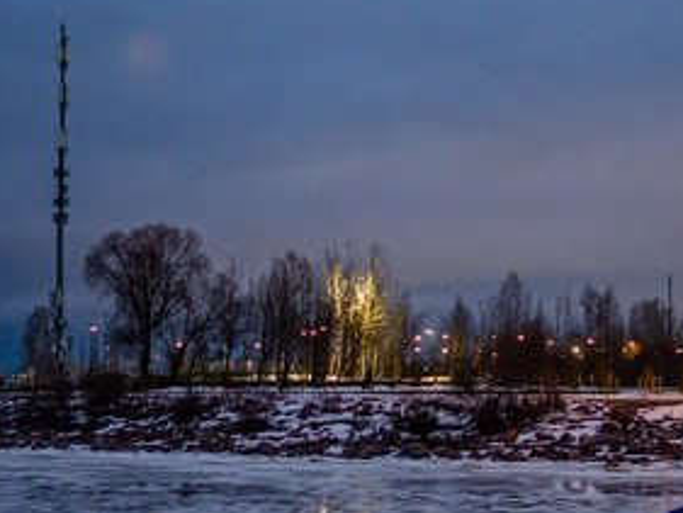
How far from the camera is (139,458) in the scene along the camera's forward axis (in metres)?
69.0

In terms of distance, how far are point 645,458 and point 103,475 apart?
836 inches

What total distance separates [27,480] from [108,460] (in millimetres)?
13015

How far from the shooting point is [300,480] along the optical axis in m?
52.8

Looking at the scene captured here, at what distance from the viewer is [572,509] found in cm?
3954

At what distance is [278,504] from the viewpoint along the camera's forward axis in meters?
42.4

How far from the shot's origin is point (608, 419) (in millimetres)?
67754

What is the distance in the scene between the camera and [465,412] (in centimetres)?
7384

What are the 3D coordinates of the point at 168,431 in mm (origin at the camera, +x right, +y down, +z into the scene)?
(-8832, 9045, 79582)

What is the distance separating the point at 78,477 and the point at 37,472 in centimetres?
373

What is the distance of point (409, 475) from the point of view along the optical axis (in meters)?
54.9

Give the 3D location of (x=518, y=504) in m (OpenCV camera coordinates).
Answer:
(4.84, 6.79, 41.23)

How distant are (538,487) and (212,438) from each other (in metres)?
31.2

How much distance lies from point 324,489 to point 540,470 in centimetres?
1204

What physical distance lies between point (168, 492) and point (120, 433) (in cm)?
3400

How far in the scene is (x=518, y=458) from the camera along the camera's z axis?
2500 inches

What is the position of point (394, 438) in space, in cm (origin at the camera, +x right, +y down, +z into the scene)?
(248, 845, 7031)

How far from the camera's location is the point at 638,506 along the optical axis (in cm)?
4022
